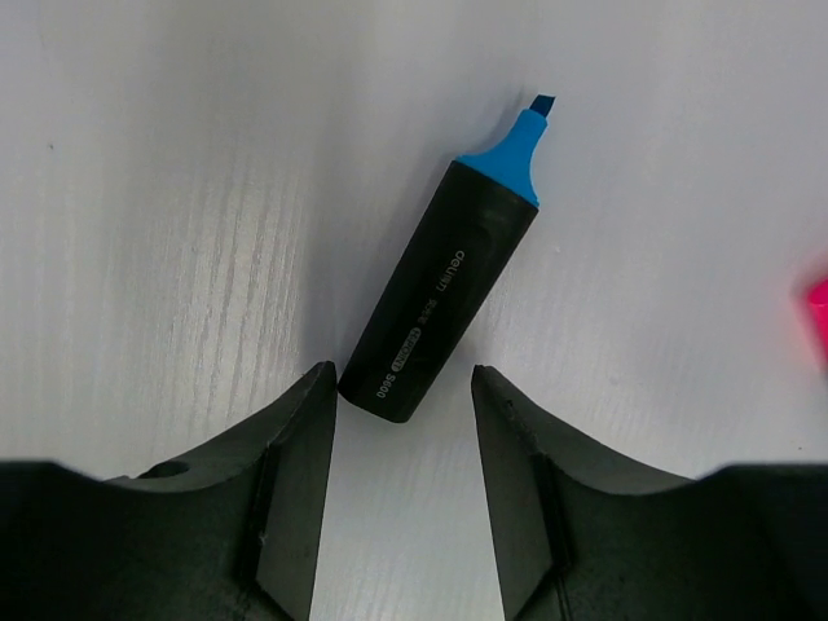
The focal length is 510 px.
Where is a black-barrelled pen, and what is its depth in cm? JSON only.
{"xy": [440, 291], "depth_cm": 13.5}
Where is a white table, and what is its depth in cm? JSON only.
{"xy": [196, 194], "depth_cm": 13.8}
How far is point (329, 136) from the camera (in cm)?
13.8
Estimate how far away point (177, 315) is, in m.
0.144
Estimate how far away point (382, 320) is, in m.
0.139
